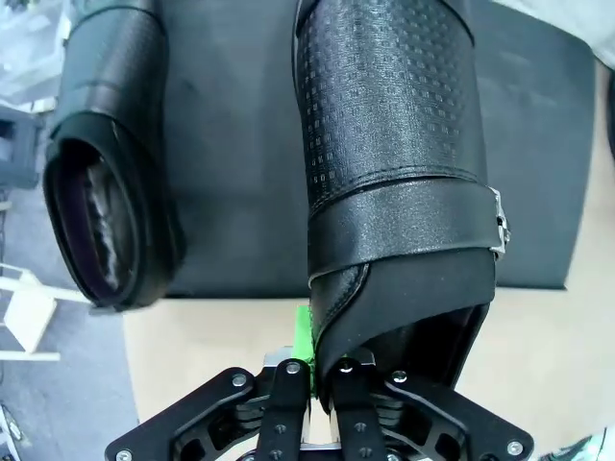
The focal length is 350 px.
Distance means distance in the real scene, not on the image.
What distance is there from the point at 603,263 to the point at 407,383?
17.69 inches

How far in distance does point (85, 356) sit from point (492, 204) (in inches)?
63.68

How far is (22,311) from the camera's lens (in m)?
1.037

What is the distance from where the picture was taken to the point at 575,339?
34.5 cm

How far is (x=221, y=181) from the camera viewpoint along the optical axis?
0.848 ft

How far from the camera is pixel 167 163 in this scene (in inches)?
10.14

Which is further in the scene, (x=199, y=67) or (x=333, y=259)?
(x=199, y=67)

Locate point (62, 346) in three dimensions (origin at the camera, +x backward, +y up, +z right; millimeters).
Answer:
(-1228, -508, -1092)

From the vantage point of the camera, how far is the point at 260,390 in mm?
101

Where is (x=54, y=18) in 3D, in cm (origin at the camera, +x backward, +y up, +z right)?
(-117.7, 110.1, -129.4)

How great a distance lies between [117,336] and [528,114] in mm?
1470

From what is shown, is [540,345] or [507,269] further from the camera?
[540,345]

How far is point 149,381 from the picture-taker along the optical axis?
1.122ft

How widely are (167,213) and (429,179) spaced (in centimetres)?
18.4

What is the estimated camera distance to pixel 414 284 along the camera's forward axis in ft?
0.295

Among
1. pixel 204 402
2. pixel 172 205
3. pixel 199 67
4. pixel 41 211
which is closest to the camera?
pixel 204 402

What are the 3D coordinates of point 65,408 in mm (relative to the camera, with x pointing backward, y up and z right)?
(-1224, -845, -1156)

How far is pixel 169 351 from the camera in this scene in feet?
1.124

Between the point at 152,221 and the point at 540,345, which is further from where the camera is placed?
the point at 540,345

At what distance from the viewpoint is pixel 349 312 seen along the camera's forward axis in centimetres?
9.7

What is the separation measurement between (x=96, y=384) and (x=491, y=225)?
163.6 cm

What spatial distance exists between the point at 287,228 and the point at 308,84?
0.549 ft

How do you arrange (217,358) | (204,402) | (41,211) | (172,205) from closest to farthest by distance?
(204,402) < (172,205) < (217,358) < (41,211)
